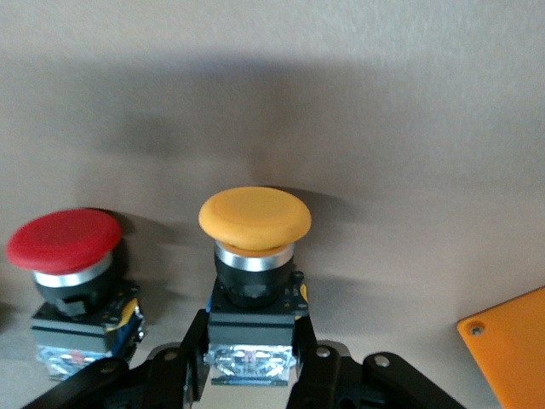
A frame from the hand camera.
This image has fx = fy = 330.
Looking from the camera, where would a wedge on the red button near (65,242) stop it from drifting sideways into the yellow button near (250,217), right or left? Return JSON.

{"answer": "right"}

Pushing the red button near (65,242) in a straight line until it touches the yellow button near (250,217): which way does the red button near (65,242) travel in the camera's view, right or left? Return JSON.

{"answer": "right"}

